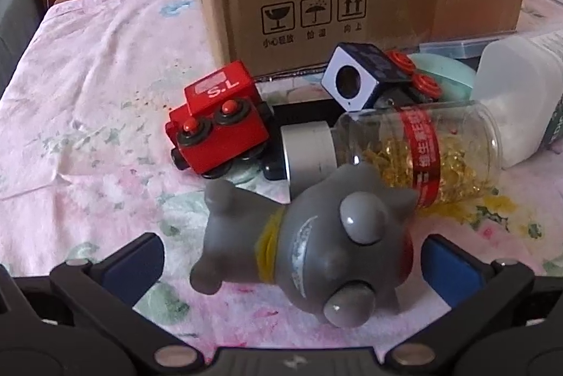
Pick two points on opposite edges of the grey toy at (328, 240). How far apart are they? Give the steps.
True size ≈ 7.0 cm
Edge pixels: (208, 220), (412, 255)
Size in the image = √((412 - 208)² + (255 - 220)²) = 207 px
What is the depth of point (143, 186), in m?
0.20
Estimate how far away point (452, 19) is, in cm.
27.4
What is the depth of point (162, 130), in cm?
22.7
